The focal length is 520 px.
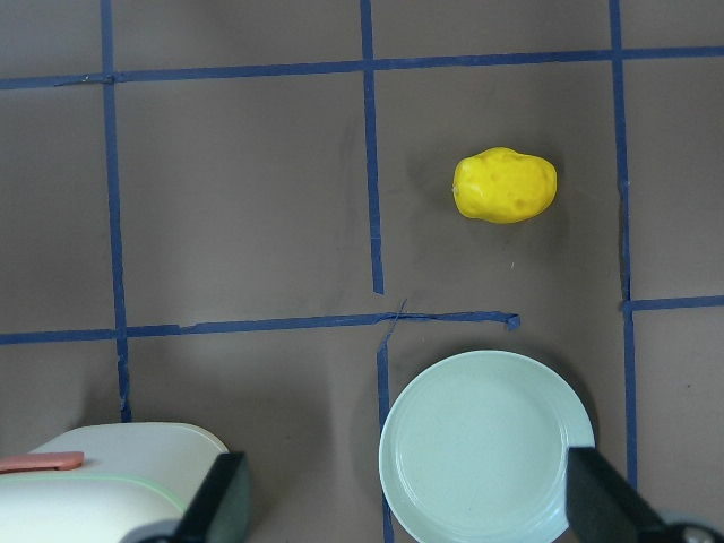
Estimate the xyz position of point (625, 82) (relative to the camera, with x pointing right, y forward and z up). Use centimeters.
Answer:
(24.2, 49.2, 17.6)

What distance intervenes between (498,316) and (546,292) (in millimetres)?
51

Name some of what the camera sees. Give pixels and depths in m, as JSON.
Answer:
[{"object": "cooker", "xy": [114, 464], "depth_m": 0.361}]

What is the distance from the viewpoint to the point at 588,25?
490 millimetres

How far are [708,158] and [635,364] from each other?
0.208m

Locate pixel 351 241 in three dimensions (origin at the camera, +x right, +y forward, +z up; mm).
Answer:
(-17, 492, 25)

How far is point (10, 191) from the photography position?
48.6cm

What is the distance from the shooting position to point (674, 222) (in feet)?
1.628

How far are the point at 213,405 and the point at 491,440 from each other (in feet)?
0.867

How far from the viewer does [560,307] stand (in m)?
0.497

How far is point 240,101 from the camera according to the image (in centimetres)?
48.7

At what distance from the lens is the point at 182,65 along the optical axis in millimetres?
485

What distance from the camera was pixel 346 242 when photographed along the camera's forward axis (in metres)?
0.492

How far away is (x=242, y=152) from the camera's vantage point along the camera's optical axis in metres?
0.488

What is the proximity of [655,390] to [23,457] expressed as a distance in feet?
1.751
